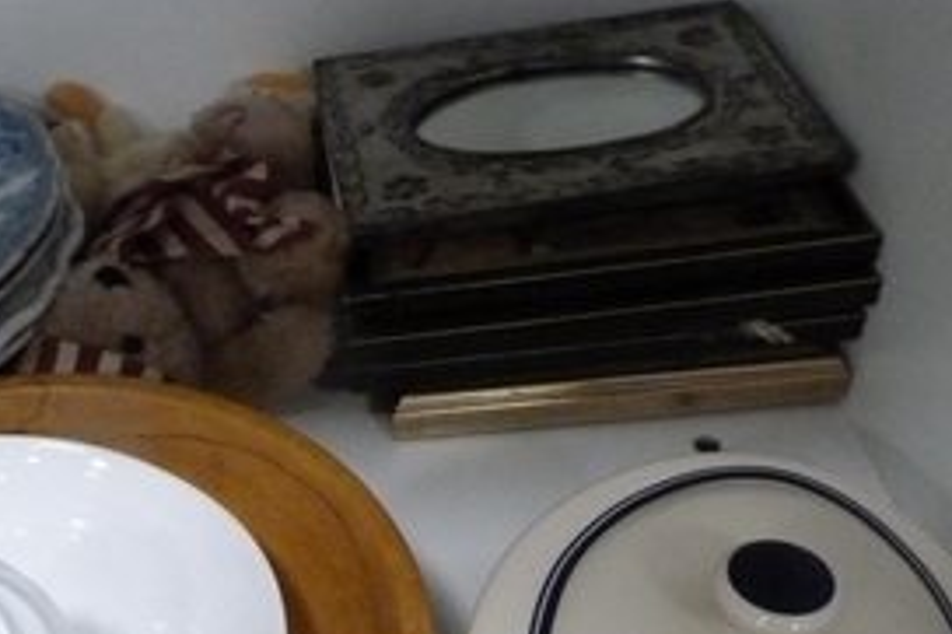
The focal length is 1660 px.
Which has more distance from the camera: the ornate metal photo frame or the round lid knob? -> ornate metal photo frame
